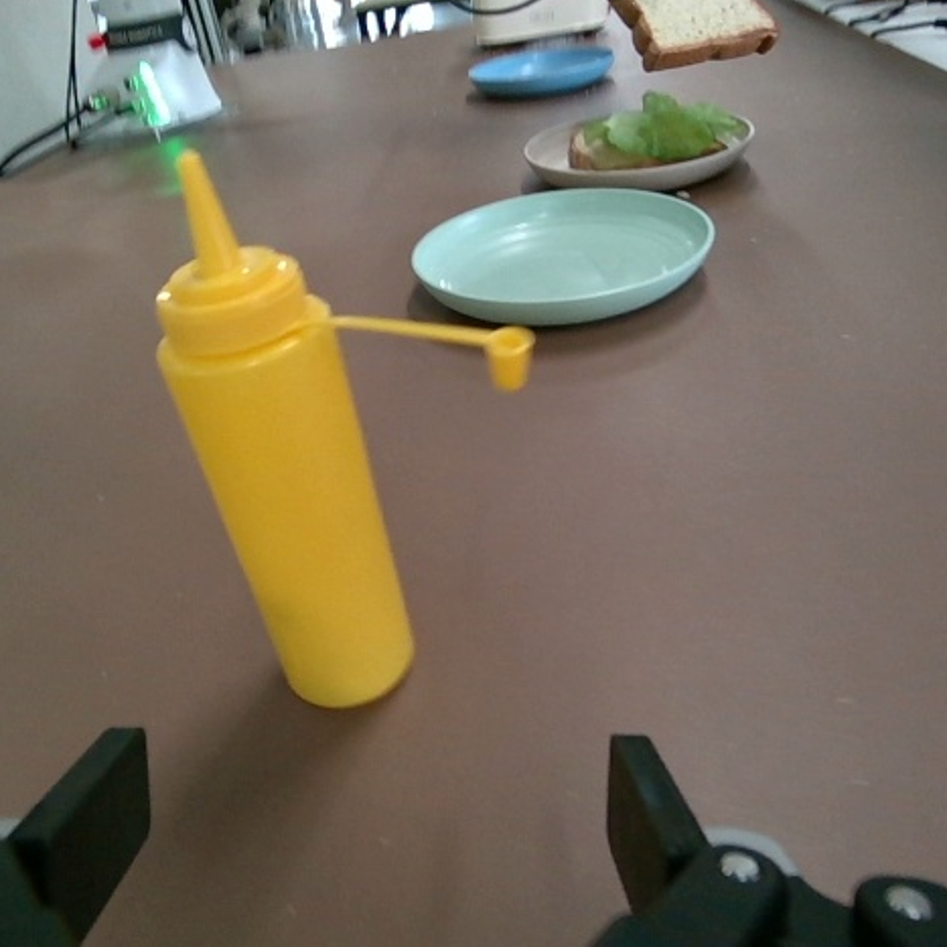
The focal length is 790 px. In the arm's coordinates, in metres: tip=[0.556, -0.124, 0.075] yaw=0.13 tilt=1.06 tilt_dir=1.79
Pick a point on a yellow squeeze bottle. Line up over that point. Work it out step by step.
Yellow squeeze bottle: at (290, 499)
Spot straight below the gripper: (444, 916)
Error right in the picture ≈ -0.027 m
Error up in the picture ≈ 0.073 m
Picture right, in the arm's axes = (cos(yaw), sin(yaw)) = (cos(0.13), sin(0.13)) = (0.992, 0.130)
Picture up, in the arm's axes = (-sin(yaw), cos(yaw)) = (-0.130, 0.992)
Move = error right * picture right + error up * picture up = -0.027 * (0.992, 0.130) + 0.073 * (-0.130, 0.992) = (-0.036, 0.069) m
Goal = tip + move = (0.556, -0.124) + (-0.036, 0.069) = (0.520, -0.055) m
Distance to move = sqrt((-0.036)^2 + 0.069^2) = 0.078 m
Lined up before the move (within 0.02 m)? 0.078 >= 0.02, so no
